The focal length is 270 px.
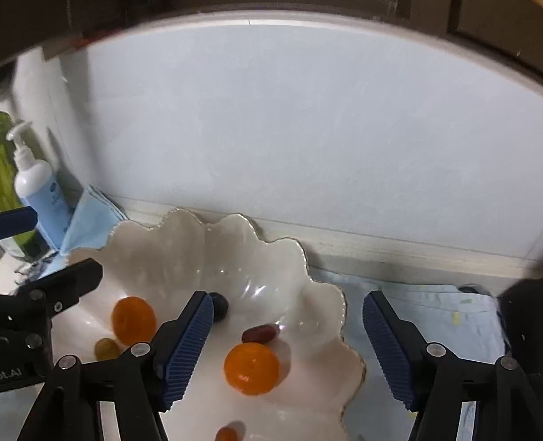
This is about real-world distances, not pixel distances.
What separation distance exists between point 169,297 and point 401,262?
242 mm

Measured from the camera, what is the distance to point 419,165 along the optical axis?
19.7 cm

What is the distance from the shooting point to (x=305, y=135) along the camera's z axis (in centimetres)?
20.4

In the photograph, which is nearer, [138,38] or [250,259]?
[138,38]

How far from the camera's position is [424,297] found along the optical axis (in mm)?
248

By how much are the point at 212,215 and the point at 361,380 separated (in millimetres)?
210

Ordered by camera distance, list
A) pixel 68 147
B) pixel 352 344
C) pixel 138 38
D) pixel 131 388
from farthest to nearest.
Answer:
pixel 68 147
pixel 352 344
pixel 138 38
pixel 131 388

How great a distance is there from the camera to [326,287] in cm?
20.9

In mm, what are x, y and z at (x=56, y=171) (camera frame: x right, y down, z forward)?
(-309, -69, 299)

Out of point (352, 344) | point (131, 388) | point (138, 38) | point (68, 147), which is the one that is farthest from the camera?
point (68, 147)

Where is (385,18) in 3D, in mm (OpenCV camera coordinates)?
(106, -197, 195)

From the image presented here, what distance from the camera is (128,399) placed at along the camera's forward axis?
52 mm

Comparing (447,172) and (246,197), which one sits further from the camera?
(246,197)

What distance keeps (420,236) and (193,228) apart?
0.228 metres

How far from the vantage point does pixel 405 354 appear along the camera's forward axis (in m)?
0.069

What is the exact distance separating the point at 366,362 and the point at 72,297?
231 millimetres

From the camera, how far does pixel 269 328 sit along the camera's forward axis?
0.230 metres

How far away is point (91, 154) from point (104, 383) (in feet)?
0.941

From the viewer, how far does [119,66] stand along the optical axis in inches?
7.35

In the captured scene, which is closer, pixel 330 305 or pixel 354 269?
pixel 330 305

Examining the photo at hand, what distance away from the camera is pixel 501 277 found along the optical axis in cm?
23.7

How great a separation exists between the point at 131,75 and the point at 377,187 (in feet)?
0.776

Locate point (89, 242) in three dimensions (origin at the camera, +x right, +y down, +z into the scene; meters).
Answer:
(-0.243, 0.029, 0.306)
